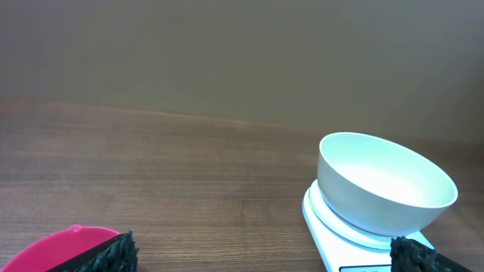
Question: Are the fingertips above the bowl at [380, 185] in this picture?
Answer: no

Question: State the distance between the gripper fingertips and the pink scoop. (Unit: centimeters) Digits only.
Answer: 22.6

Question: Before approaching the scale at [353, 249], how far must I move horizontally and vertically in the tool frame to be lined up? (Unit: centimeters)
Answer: right: 9.4 / down: 16.2

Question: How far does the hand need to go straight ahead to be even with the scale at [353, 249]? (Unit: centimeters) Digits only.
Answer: 16.0

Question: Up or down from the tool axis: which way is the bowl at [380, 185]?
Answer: down

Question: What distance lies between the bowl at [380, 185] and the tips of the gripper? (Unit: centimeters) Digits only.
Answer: 34.5

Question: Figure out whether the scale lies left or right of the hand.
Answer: right

